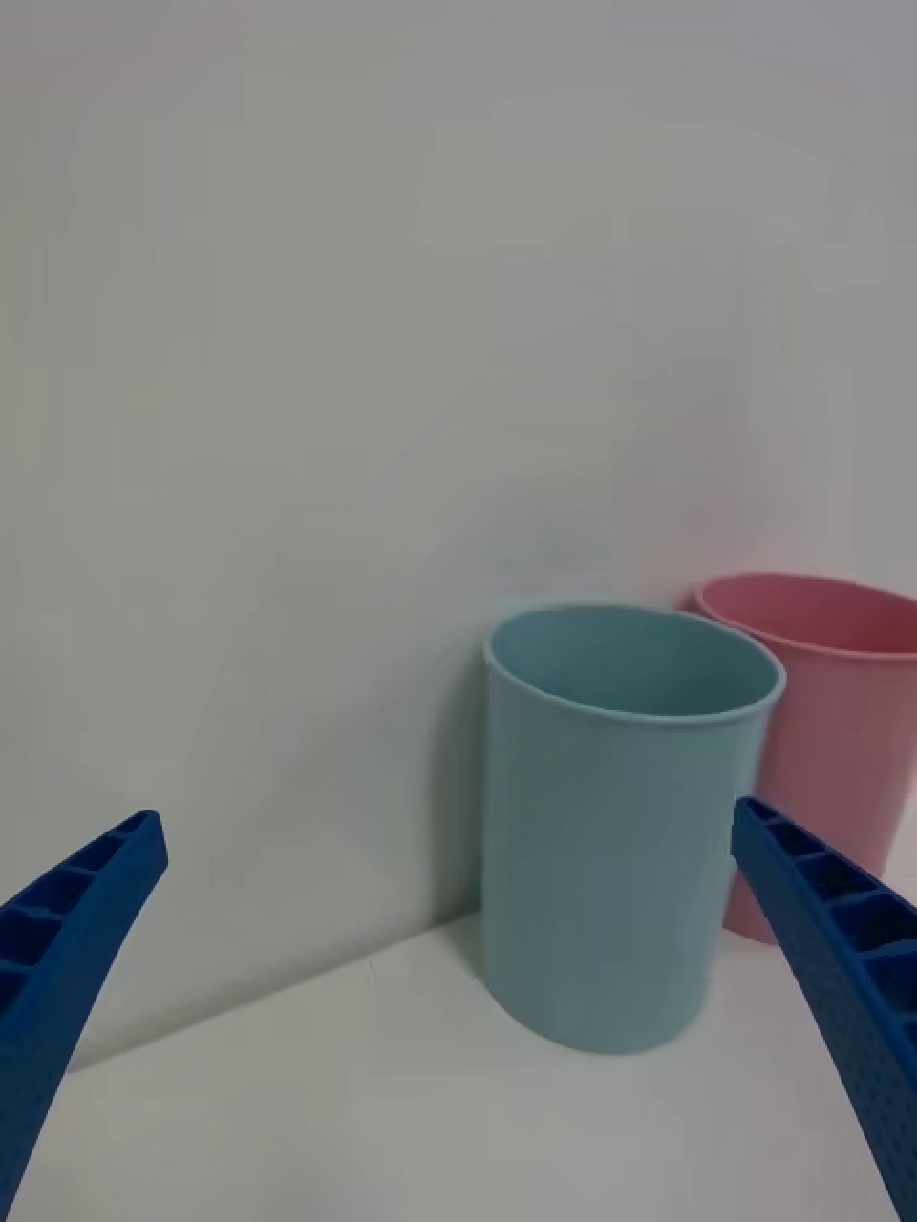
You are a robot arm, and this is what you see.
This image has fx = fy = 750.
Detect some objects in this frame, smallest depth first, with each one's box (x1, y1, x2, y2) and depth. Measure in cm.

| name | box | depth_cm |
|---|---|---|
| teal plastic cup | [481, 605, 785, 1052] | 35.9 |
| pink plastic cup | [693, 573, 917, 941] | 45.6 |

